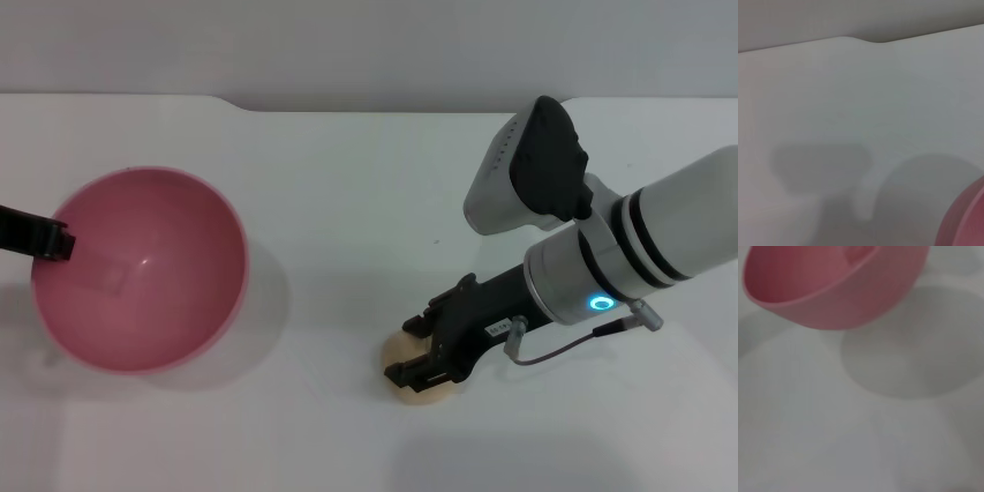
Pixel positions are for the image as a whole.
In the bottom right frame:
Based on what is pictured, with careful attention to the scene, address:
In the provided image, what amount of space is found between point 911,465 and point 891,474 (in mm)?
16

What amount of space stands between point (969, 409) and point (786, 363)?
183 mm

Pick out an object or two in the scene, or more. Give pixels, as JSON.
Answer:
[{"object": "bowl", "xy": [838, 292]}]

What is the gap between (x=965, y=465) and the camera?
21.4 centimetres

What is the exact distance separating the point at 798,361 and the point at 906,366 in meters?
0.111

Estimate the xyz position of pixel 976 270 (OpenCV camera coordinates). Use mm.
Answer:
(125, -106, 334)

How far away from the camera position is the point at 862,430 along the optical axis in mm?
250

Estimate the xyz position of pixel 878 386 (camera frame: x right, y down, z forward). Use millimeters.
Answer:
(16, 15, 272)

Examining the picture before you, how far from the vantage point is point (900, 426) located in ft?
0.799

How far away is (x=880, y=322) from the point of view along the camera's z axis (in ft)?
1.053

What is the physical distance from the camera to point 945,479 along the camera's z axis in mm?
212

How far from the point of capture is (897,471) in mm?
223

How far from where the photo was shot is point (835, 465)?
9.37 inches

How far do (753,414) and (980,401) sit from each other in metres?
0.199

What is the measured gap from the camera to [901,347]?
0.293m

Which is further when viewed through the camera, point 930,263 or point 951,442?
point 930,263

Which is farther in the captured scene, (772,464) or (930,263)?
(930,263)
